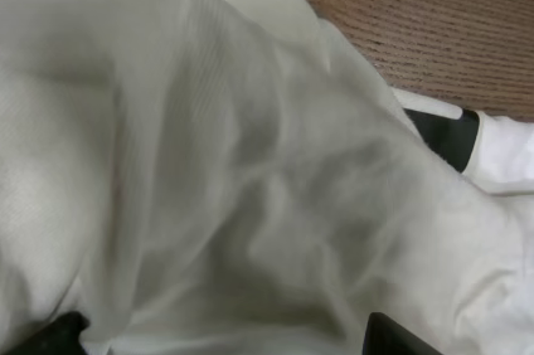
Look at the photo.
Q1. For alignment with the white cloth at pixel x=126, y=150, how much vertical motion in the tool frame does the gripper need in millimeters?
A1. Up by 39 mm.

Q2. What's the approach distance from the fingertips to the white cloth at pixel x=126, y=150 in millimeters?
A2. 17 mm.

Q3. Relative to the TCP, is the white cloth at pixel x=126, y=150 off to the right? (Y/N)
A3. N.

